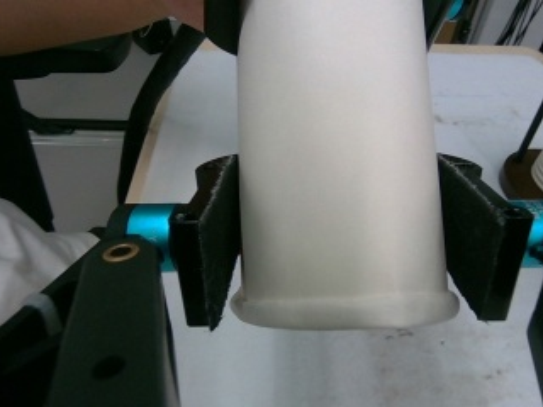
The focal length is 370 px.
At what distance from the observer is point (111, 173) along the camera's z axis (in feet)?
4.341

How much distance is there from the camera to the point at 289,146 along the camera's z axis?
8.6 centimetres

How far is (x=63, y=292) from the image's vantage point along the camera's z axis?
0.076 m

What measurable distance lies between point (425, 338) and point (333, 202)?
6.06 inches

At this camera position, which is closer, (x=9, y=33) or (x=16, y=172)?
(x=9, y=33)

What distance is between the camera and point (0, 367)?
0.063 metres

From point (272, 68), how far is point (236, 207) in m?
0.039

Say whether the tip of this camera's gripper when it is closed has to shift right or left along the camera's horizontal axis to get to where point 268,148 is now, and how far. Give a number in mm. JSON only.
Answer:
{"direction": "left", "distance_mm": 20}

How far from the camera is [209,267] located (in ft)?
0.274

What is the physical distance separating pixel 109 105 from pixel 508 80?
5.120 ft

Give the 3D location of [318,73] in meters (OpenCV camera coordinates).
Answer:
(0.011, -0.030, 0.083)

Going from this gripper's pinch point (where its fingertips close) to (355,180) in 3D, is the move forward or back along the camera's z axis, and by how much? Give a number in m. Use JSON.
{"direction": "back", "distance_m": 0.029}

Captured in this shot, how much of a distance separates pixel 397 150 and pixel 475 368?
0.161 meters

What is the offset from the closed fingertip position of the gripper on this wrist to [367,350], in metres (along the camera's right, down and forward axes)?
(0.032, 0.072, 0.082)

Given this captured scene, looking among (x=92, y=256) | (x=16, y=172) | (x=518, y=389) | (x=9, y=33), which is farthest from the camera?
(x=16, y=172)

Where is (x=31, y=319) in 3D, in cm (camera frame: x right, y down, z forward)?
(-4.4, 2.1, 7.1)

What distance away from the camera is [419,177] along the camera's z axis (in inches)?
3.40

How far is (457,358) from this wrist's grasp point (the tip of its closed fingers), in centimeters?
13.5

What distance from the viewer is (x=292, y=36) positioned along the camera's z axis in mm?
85

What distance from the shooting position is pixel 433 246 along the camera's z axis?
8.7 cm

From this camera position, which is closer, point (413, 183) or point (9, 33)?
point (413, 183)

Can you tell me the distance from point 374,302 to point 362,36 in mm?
60

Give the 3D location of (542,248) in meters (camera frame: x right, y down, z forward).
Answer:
(0.059, 0.010, 0.075)

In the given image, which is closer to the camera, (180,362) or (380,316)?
(380,316)

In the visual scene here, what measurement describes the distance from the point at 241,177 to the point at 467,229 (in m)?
0.059

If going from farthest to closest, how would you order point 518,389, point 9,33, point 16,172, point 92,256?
1. point 16,172
2. point 9,33
3. point 518,389
4. point 92,256

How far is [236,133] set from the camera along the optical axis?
1.135 ft
